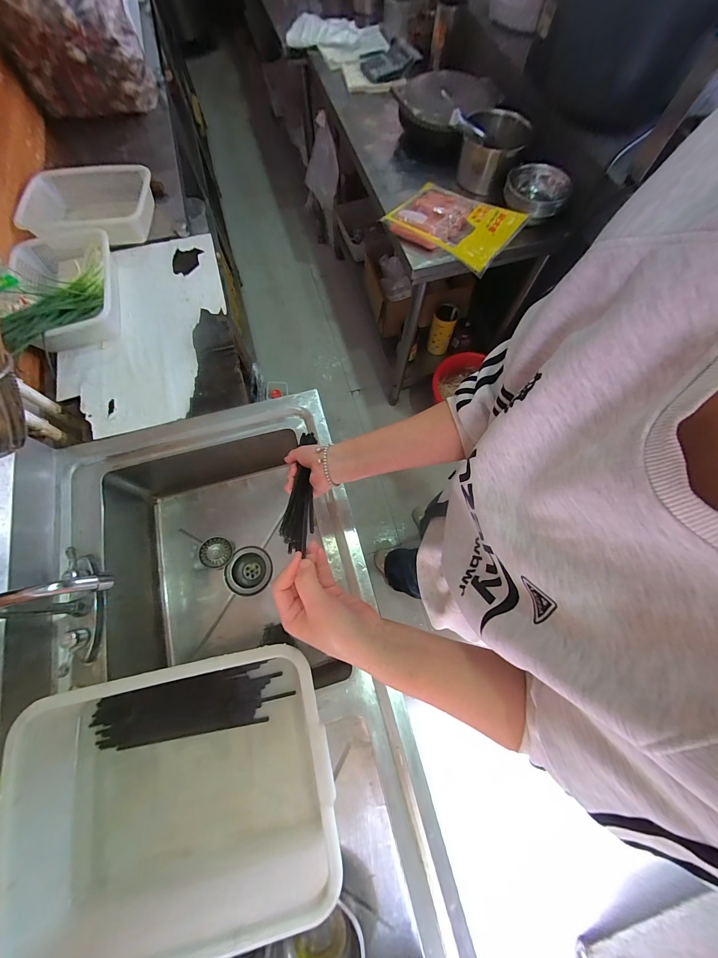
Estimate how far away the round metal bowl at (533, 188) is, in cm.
83.2
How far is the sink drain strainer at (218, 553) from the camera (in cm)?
77.0
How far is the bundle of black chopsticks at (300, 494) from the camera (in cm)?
47.2
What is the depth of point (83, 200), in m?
0.80
